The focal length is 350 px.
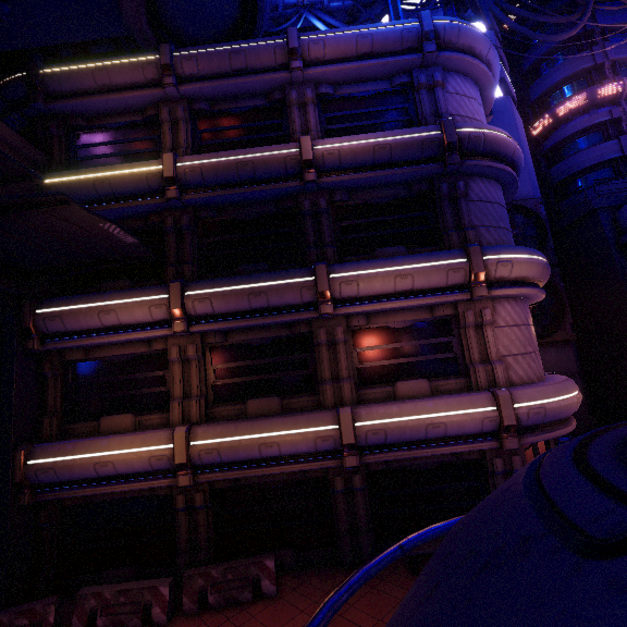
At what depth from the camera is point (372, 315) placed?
1223cm

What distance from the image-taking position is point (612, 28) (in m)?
26.1

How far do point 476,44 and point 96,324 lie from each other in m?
17.4

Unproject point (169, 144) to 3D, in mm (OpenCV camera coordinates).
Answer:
(-5521, -6505, 13339)

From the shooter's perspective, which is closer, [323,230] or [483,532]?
[483,532]

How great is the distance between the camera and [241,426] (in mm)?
10823

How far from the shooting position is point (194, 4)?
13.6 m

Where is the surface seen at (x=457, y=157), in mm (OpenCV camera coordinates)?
(5013, -5423, 11924)

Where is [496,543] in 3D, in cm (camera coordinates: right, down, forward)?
(96, 120, 183)

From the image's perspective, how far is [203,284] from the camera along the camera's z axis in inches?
455

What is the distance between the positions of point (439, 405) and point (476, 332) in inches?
118

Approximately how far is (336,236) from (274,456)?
25.5 feet

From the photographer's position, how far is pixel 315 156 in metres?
12.1

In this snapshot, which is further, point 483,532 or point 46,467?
point 46,467

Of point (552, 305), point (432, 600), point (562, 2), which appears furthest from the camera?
point (562, 2)

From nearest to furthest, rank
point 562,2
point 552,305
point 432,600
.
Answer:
point 432,600, point 552,305, point 562,2

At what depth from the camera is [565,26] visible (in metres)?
26.7

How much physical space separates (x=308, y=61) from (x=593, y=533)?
51.8 ft

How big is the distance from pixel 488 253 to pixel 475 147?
13.1 feet

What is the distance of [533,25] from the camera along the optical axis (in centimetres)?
2843

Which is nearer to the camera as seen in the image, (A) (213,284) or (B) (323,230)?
(A) (213,284)

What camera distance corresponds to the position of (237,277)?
11657 millimetres

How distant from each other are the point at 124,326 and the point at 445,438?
436 inches
